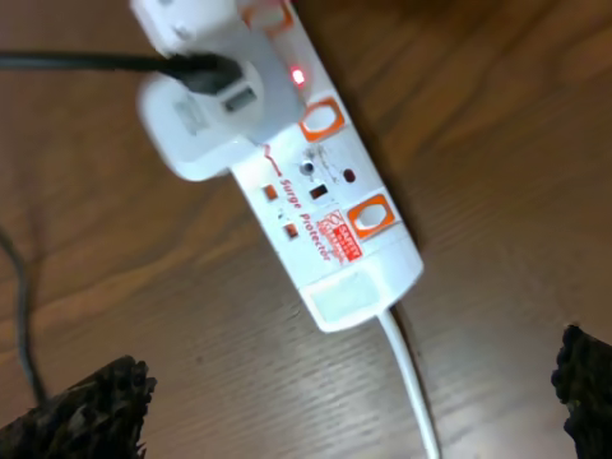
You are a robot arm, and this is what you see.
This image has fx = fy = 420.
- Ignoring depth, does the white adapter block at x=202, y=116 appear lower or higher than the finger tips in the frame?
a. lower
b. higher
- b
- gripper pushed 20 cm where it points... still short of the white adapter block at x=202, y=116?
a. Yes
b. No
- b
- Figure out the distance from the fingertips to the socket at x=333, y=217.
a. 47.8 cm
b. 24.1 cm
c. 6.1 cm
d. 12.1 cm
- d
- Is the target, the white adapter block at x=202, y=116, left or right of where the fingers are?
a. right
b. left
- b
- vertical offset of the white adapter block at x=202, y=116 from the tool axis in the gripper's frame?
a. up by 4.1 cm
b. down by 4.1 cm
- a
